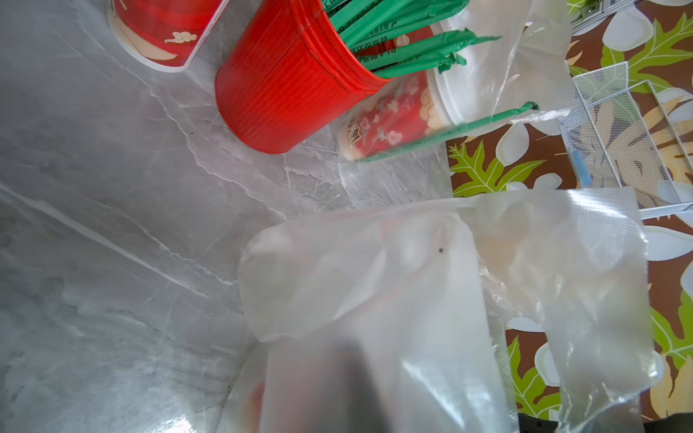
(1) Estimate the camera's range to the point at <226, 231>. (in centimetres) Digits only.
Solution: 23.2
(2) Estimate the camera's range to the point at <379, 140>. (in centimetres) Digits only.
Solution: 32.6
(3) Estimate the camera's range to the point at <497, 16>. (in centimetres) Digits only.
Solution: 21.7
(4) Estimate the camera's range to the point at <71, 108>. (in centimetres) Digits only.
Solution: 17.1
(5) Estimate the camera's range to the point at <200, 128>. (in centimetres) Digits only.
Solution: 23.1
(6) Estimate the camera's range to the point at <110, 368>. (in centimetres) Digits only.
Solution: 16.2
